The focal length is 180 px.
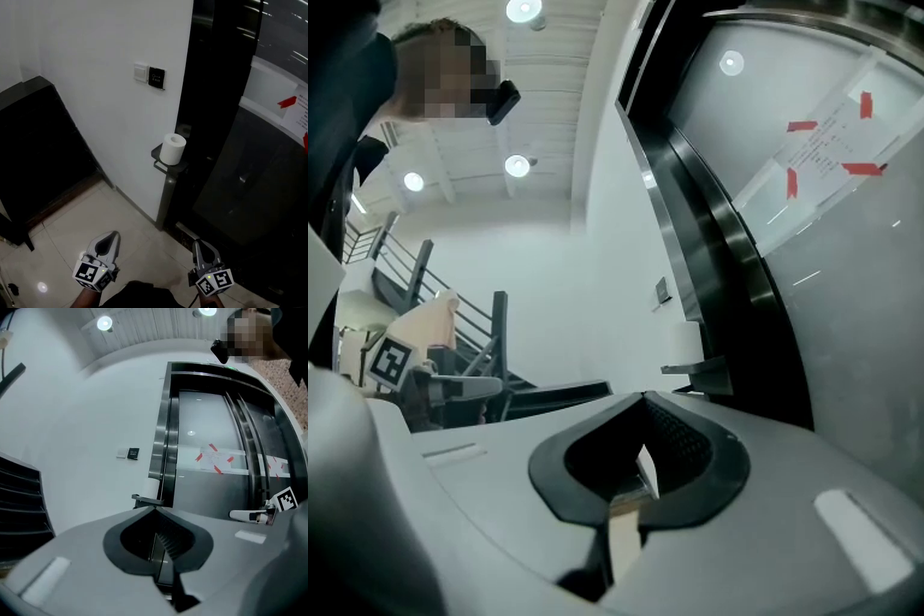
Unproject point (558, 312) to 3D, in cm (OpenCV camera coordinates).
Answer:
(-117.0, 8.6, 369.7)

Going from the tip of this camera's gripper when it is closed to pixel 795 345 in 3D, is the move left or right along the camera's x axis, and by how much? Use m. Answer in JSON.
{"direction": "right", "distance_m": 0.476}

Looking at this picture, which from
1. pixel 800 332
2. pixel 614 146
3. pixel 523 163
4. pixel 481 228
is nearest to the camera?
pixel 800 332

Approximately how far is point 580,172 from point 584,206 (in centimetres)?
92.3

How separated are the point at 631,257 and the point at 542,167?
4957 mm

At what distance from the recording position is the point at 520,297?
3.712 m

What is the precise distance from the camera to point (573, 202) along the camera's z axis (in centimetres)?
467.9

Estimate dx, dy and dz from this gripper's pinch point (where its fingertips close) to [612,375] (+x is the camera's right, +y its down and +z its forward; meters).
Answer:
(-0.051, 0.693, 1.826)

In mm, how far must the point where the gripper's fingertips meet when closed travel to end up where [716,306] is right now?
447

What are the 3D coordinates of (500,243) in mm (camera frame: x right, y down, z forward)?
(-2911, -1565, 4079)

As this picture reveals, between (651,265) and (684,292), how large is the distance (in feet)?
1.182

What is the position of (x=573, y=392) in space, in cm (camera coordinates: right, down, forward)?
(-55.3, 106.2, 217.8)

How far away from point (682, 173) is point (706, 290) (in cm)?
61.7

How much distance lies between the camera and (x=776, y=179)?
336 millimetres

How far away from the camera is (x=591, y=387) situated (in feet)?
7.360

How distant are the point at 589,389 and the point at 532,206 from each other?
4955 mm

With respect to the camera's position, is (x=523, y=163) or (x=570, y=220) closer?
(x=523, y=163)

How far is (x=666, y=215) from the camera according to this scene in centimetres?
57.3

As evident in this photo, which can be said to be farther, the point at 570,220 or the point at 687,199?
the point at 570,220

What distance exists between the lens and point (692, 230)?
21.60 inches

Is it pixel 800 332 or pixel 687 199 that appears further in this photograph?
pixel 687 199

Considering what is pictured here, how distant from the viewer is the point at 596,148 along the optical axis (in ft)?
8.808

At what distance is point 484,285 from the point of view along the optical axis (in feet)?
12.137

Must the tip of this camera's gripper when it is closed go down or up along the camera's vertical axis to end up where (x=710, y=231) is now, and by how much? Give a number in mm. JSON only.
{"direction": "up", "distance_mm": 330}

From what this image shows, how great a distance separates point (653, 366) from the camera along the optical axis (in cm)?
87.4

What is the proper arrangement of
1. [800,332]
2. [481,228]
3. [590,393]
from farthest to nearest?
[481,228], [590,393], [800,332]

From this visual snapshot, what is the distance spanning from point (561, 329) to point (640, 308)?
2.901 meters
